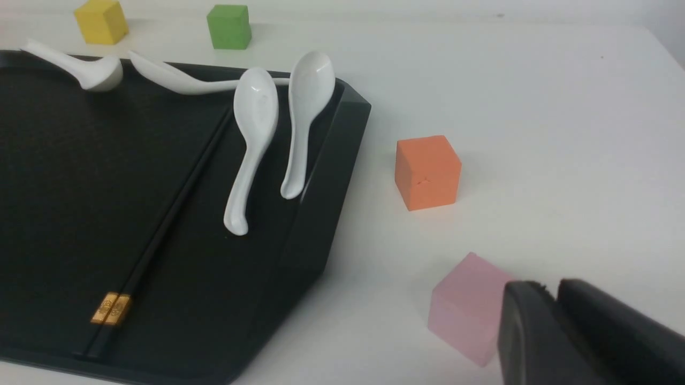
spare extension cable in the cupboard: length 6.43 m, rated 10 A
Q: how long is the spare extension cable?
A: The spare extension cable is 6.43 m long.
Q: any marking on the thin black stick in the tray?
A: an orange-brown band near one end
Q: From the camera's viewpoint, is the tray at [63, 176] closer in than pixel [231, 293]? Reply YES or NO.
A: NO
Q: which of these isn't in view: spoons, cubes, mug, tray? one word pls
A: Mug
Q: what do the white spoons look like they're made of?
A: plastic, by the look
